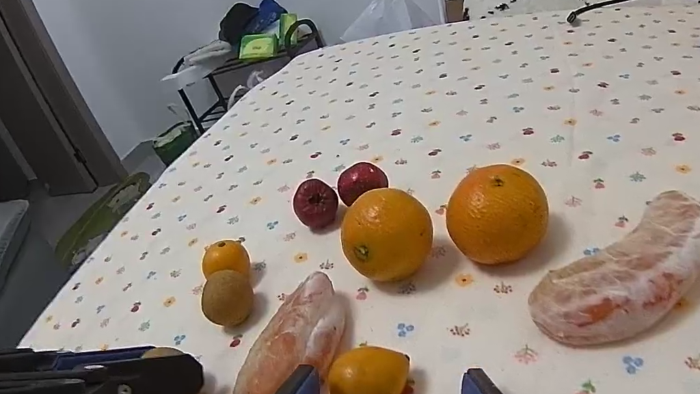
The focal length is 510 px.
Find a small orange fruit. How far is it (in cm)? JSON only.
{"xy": [497, 213], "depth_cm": 19.4}
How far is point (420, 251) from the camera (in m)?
0.208
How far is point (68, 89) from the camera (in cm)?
215.5
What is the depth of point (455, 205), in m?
0.206
